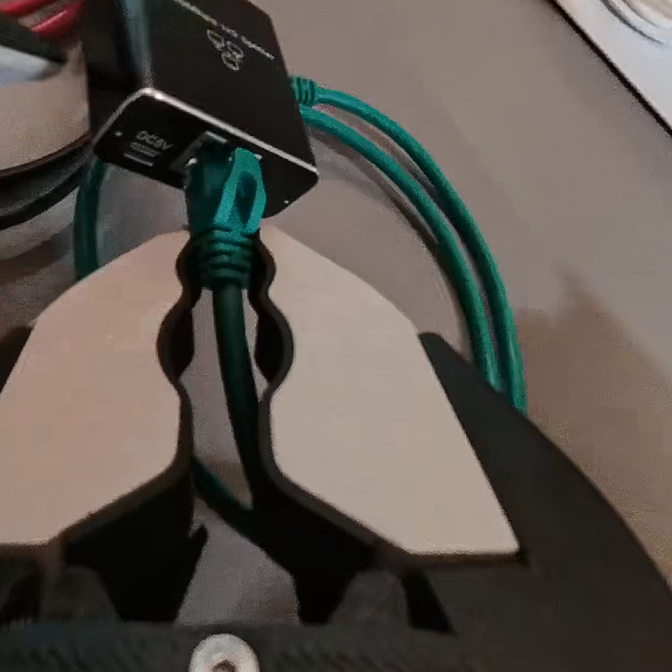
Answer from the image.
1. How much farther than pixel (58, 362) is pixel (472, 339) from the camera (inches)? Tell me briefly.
Estimated 6.0 in.
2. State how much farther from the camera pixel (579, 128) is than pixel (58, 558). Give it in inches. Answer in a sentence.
I'd say 10.6 in.
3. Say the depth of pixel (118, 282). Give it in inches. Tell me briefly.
Depth: 4.0 in.
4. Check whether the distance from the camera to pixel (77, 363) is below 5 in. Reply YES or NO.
YES
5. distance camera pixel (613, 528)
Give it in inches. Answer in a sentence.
It's roughly 3.1 in from the lens.
